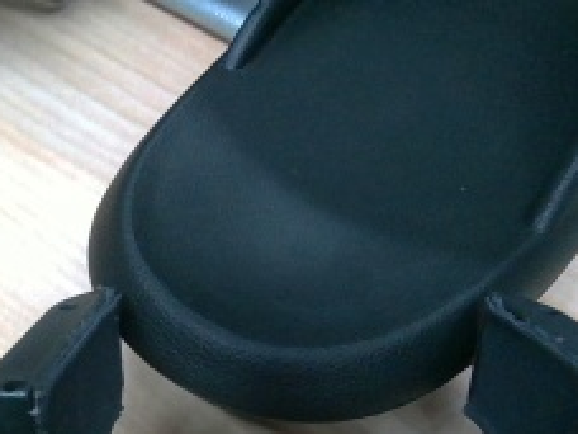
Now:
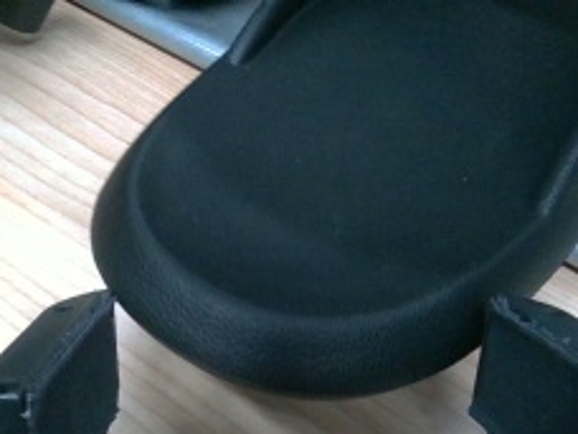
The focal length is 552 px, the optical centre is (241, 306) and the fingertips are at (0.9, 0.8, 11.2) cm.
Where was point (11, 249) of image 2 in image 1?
[39, 204]
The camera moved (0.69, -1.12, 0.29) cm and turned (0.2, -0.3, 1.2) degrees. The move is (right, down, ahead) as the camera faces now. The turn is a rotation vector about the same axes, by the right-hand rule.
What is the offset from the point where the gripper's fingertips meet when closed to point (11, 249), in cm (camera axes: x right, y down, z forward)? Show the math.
Same point in image 1: (39, 204)
Lens distortion: small
Without the rotation = (39, 204) rotated by (-0.2, 0.3, -1.2) degrees = (40, 210)
Disparity in y = 210 − 249 = -39 px
Pixels from centre = 210 − 306 = -96 px
Depth = (focal length × move down − pixels from centre × move ahead) ÷ disparity = (552 × (-1.12) − (-96) × 0.29) ÷ (-39) = (-618.24 − (-27.84)) ÷ (-39) = -590.4 ÷ (-39) = 15.1 cm
Right of the camera = (x − centre x) × depth ÷ focal length = (11 − 241) × 15.1 ÷ 552 = -6.3 cm
Down from the camera = (y − centre y) × depth ÷ focal length = (249 − 306) × 15.1 ÷ 552 = -1.6 cm
From the fingertips = (right, down, depth) − fingertips = (-6.3, -1.6, 15.1) − (0.9, 0.8, 11.2) = (-7.2, -2.4, 3.9) cm
Between the fingers? no
